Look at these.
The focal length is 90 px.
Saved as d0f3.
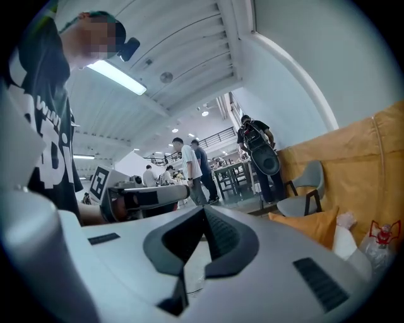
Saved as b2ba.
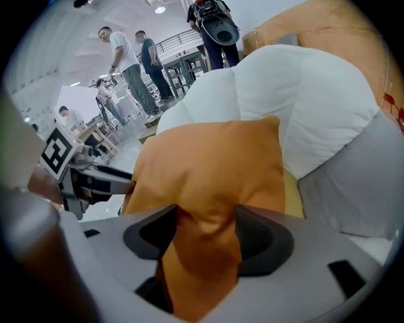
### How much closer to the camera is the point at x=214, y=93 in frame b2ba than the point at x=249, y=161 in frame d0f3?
1.54 metres

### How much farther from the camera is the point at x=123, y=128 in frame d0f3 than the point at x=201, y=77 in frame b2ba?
1.83 metres

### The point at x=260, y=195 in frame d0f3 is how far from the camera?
about 1.70 metres

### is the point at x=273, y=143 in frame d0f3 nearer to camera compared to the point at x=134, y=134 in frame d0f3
yes

